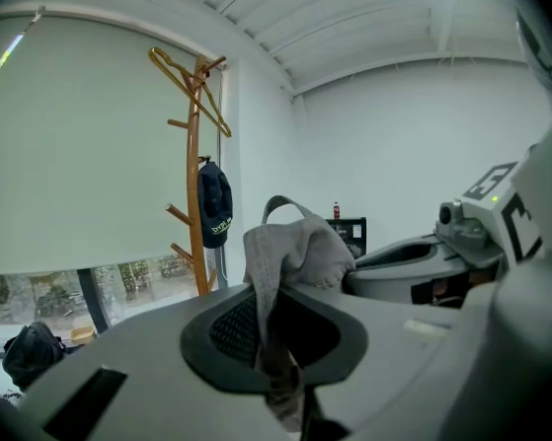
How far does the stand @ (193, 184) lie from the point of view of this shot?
34.6 cm
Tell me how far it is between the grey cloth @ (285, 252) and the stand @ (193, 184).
34.1 cm
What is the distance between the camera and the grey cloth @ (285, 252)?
11.6 cm
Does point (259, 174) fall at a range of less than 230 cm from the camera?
Yes
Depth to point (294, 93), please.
166.0 cm
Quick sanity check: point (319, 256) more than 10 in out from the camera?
No
